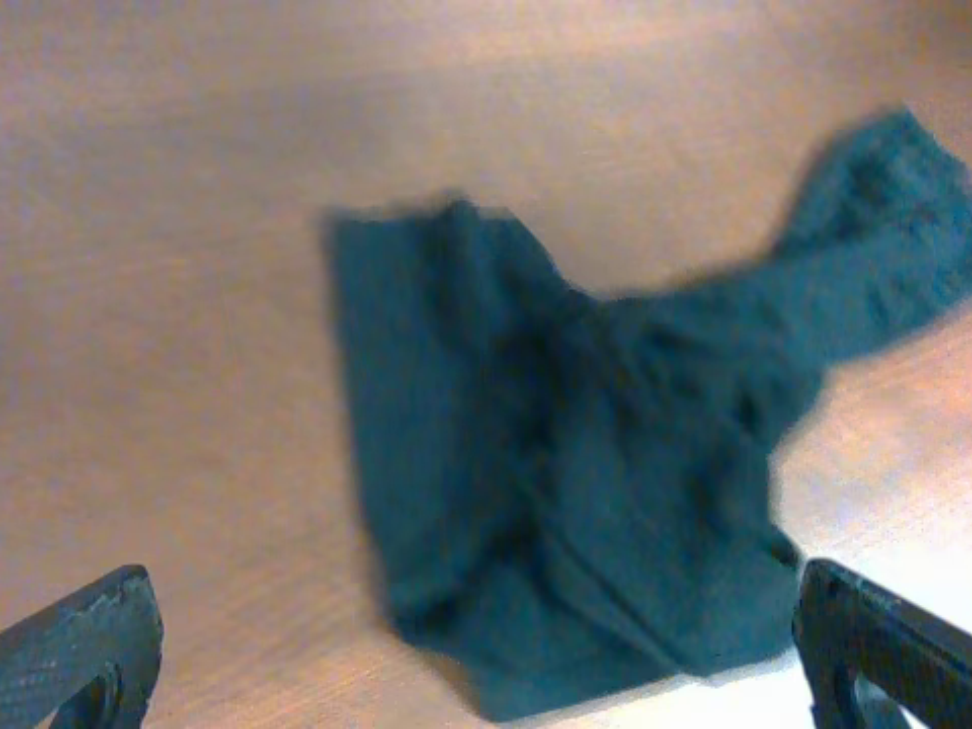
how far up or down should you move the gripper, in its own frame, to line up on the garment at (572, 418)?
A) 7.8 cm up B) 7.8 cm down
B)
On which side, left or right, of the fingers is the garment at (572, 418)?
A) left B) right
B)
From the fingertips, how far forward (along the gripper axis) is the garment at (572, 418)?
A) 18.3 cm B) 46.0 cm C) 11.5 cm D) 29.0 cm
A)
